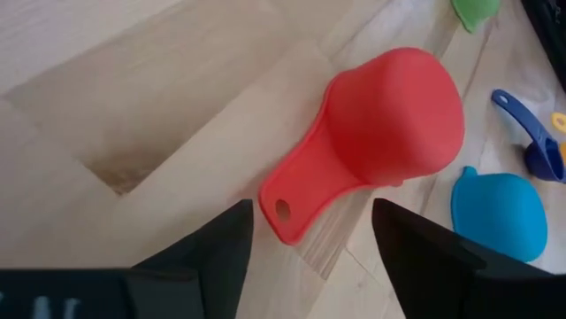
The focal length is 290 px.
From the viewpoint of someone looking back toward the camera, is the light blue cup at (498, 209) right of the red cup at (384, 138)? Answer in JSON.
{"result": "no"}

Which way must the camera pan, right or left, for the red cup at (384, 138) to arrive at the middle of the frame? Answer in JSON.
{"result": "right"}

In a depth visualization where nearer surfaces are drawn brighter, which would appear darker, the red cup at (384, 138) or the blue measuring cup at (543, 158)? Answer in JSON.
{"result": "the blue measuring cup"}

